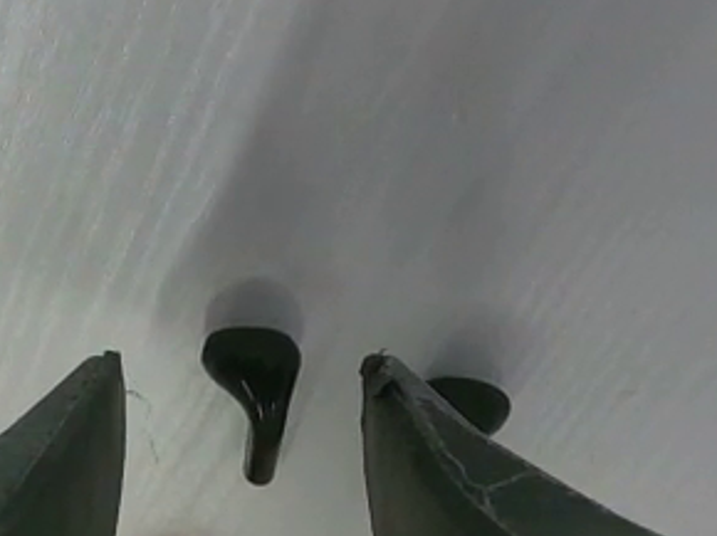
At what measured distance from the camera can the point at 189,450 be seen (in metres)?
0.174

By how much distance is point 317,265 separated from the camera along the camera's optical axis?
0.161 m

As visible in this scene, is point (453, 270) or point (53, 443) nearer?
point (53, 443)

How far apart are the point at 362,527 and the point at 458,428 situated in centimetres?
7.8

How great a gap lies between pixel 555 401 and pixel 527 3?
2.75 inches

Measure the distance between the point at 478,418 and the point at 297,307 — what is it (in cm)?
3.6

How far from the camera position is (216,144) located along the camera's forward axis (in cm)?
15.1

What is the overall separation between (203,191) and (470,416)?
59 mm

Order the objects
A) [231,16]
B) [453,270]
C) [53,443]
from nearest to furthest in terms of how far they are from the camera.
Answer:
1. [53,443]
2. [231,16]
3. [453,270]

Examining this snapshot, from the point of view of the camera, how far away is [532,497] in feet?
0.305

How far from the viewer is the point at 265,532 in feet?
0.600

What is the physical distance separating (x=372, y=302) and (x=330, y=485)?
0.038 metres

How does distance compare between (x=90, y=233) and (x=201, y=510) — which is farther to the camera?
(x=201, y=510)

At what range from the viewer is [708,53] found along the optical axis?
0.497 ft

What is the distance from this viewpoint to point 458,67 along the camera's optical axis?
5.87 inches

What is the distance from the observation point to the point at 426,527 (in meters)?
0.094

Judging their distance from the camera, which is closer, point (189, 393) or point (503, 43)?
point (503, 43)

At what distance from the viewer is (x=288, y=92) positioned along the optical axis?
0.487 feet

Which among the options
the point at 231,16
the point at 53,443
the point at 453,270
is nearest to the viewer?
the point at 53,443

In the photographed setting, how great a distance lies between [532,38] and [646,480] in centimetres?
8.6

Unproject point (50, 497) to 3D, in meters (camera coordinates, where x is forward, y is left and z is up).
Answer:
(0.090, 0.030, -0.022)

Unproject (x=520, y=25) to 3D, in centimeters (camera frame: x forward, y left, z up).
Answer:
(14.7, -2.4, 3.6)

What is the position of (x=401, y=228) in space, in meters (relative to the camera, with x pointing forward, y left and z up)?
(0.159, -0.007, 0.006)
